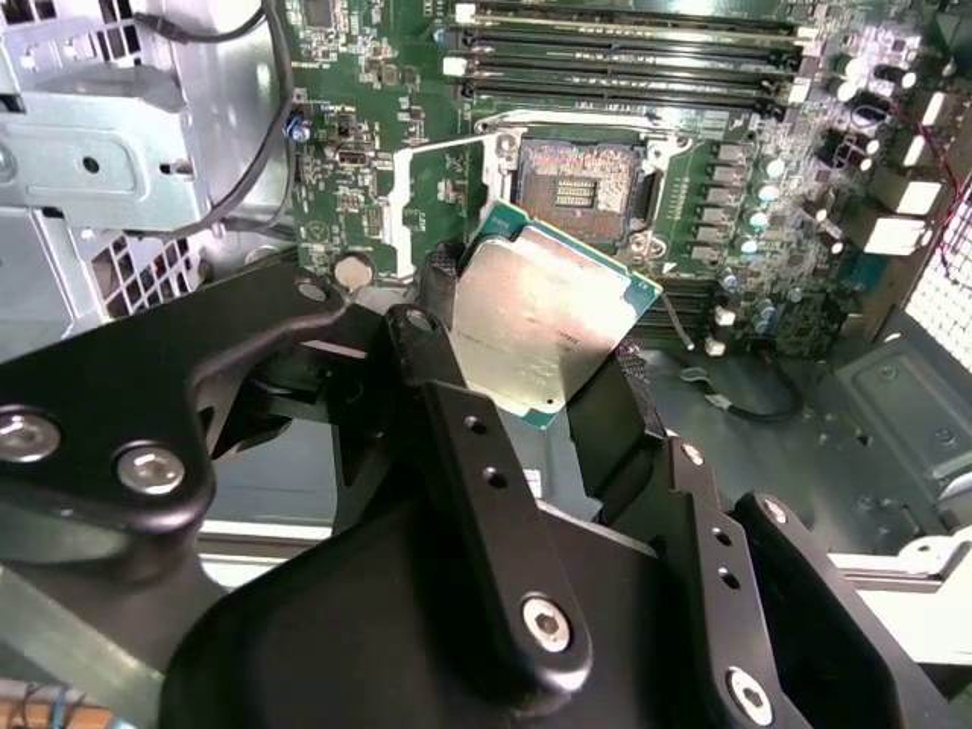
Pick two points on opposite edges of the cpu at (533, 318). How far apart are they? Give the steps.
True size ≈ 4.3 cm
Opposite edges: (457, 274), (604, 360)
Size in the image = √((604 − 457)² + (360 − 274)²) = 170 px
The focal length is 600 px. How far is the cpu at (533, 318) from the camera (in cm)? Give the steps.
Distance = focal length × true size ÷ size in the image = 600 × 4.3 ÷ 170 = 15.2 cm
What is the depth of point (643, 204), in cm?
30.1
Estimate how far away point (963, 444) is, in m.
0.234
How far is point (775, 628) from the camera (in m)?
0.100
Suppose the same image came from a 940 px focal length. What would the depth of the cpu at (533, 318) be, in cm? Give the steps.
Distance = focal length × true size ÷ size in the image = 940 × 4.3 ÷ 170 = 23.8 cm
